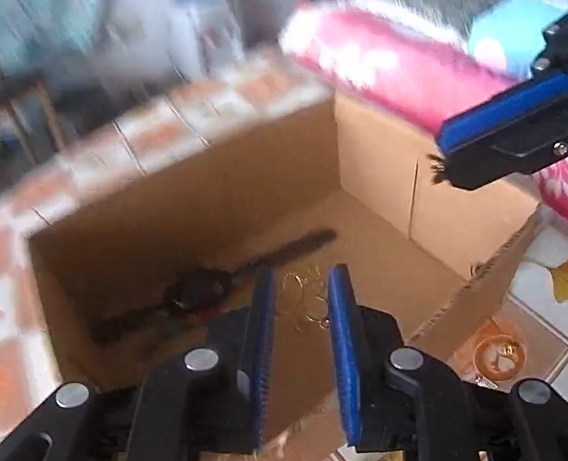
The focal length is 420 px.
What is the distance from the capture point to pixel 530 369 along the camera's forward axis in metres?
0.270

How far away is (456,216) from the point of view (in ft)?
1.038

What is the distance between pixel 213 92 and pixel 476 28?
0.413 meters

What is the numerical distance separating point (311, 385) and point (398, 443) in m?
0.226

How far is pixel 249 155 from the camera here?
1.183ft

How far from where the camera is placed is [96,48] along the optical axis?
1.812 metres

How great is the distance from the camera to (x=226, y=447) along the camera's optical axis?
0.079 meters

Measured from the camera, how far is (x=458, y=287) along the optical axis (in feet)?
1.086

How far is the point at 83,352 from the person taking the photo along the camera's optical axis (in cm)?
26.8

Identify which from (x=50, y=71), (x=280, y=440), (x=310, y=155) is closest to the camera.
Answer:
(x=280, y=440)

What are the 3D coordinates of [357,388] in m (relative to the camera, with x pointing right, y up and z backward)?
(0.015, -0.034, -0.083)

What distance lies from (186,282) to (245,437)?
283 mm

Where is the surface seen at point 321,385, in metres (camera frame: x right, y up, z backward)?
(0.027, -0.114, -0.289)

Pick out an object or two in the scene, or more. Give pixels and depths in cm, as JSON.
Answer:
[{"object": "gold looped pendant", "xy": [306, 301], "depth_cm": 34.2}, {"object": "open cardboard box", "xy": [185, 213], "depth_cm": 35.7}]

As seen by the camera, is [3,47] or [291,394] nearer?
[291,394]

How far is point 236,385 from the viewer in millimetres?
87

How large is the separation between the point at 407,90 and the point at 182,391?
1.737 feet

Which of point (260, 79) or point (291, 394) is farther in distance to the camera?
point (260, 79)
